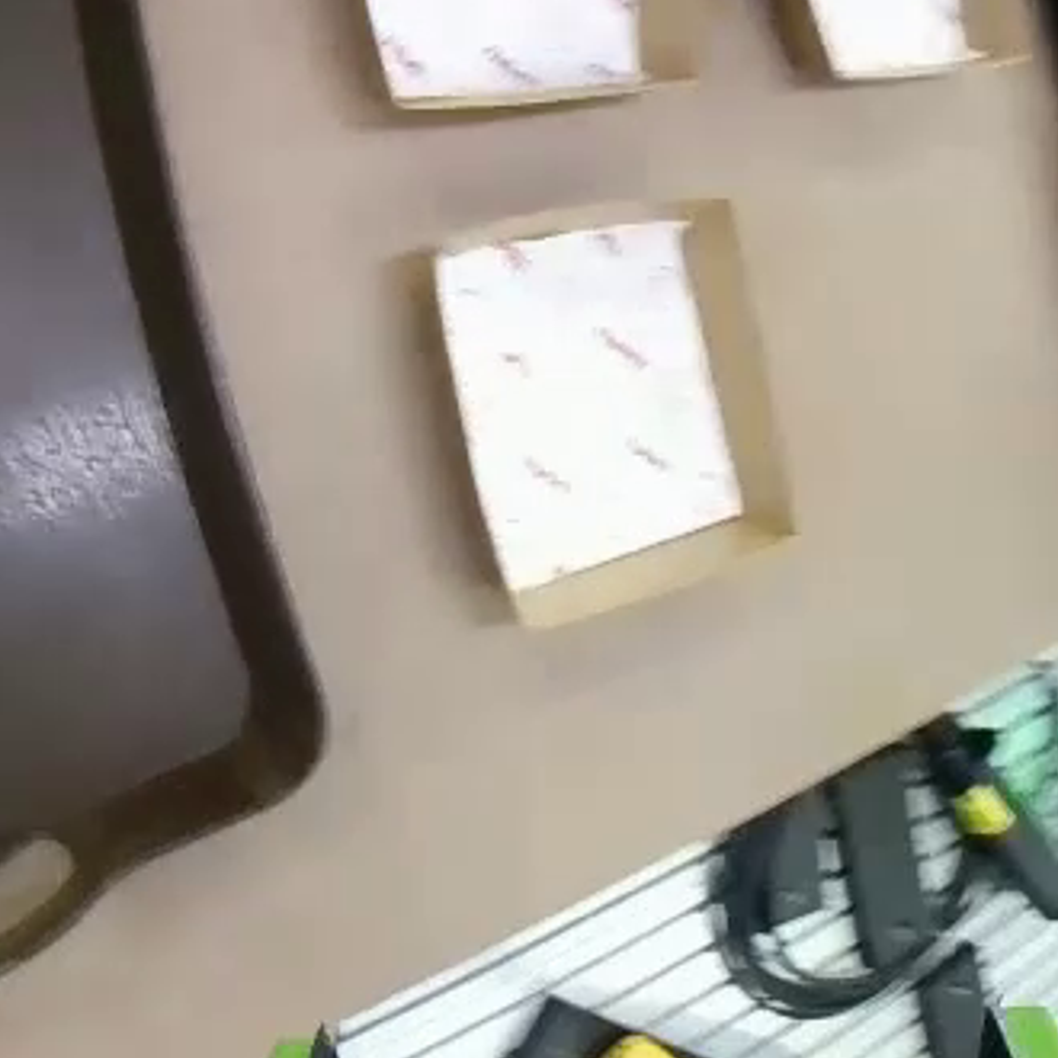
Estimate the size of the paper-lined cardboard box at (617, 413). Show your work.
Actual size ≈ 15.4 cm
Opposite edges: (571, 214), (659, 592)
Size in the image = √((659 - 571)² + (592 - 214)²) = 388 px
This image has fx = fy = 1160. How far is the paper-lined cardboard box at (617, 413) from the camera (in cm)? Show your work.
Depth = focal length · actual size / size in the image = 1160 · 15.4 / 388 = 46.0 cm
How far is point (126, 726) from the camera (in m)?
0.364
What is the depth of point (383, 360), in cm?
39.8
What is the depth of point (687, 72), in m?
0.435
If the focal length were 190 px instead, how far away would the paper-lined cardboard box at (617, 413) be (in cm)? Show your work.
Depth = focal length · actual size / size in the image = 190 · 15.4 / 388 = 7.5 cm
